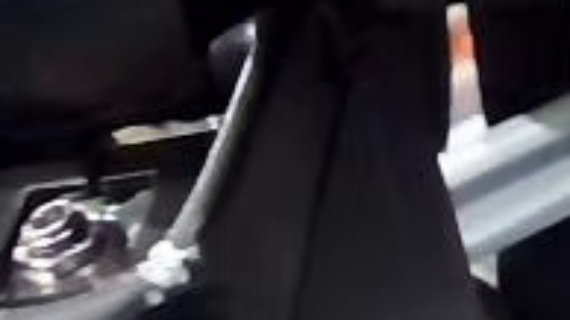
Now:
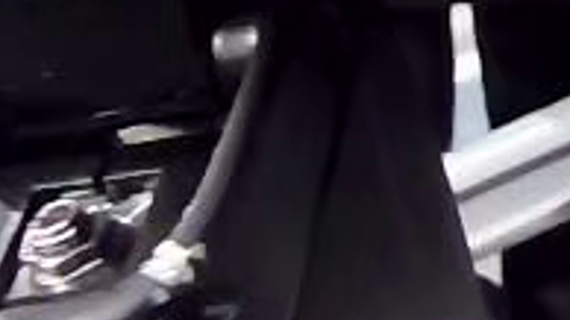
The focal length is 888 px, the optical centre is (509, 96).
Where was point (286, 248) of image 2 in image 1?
on the gripper
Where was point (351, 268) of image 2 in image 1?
on the gripper
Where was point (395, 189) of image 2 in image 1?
on the gripper
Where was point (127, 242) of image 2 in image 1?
on the gripper
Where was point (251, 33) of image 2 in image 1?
on the gripper
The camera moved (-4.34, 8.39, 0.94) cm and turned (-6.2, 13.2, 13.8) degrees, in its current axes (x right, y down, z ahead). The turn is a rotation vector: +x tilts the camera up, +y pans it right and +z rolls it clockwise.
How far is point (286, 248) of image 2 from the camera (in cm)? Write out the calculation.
Same point in image 1: it moves with the camera, so can't triangulate
Depth by eye ≈ 5.5 cm
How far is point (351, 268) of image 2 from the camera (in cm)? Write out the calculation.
Same point in image 1: it moves with the camera, so can't triangulate
Depth by eye ≈ 6.2 cm
